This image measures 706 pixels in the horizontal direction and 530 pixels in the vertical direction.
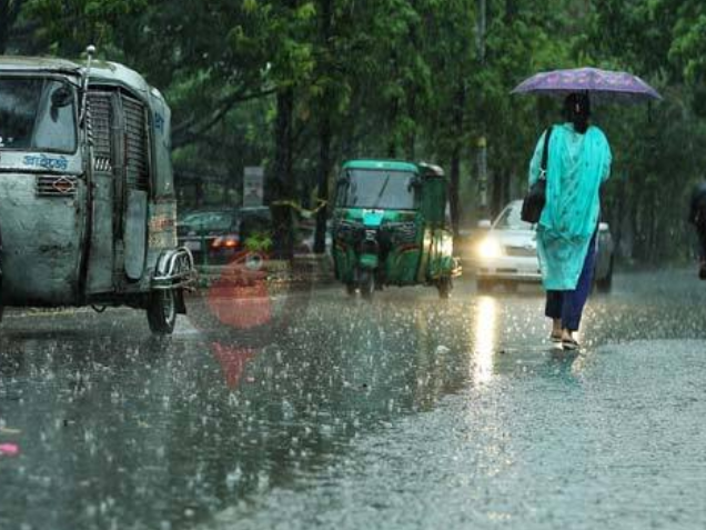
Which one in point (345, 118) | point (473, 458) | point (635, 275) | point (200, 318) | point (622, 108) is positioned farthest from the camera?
point (622, 108)

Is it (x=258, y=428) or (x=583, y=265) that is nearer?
(x=258, y=428)

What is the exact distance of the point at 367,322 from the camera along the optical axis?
691 inches

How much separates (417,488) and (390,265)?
1852 cm

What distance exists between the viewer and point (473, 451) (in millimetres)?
7879

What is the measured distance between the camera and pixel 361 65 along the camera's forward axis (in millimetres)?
30893

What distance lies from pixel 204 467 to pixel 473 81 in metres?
34.9

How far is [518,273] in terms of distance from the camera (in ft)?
93.0

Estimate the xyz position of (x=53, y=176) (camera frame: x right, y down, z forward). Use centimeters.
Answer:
(-237, -70, 1308)

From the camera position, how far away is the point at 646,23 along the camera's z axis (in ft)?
110

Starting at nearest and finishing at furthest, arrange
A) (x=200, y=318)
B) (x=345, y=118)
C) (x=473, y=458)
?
1. (x=473, y=458)
2. (x=200, y=318)
3. (x=345, y=118)

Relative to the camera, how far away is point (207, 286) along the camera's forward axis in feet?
80.7

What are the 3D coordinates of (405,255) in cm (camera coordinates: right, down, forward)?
(81, -15, 2524)

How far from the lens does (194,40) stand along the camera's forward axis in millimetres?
35935

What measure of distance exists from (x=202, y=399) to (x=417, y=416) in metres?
1.32

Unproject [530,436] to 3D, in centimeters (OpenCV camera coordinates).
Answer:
(91, 88, 849)

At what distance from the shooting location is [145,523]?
5.87 m

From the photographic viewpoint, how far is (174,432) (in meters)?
8.20

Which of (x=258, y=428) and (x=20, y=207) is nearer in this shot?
(x=258, y=428)

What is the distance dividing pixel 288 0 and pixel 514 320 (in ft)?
44.7

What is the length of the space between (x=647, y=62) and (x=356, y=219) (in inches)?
432

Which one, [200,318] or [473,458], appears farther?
[200,318]

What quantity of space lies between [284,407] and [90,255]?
179 inches
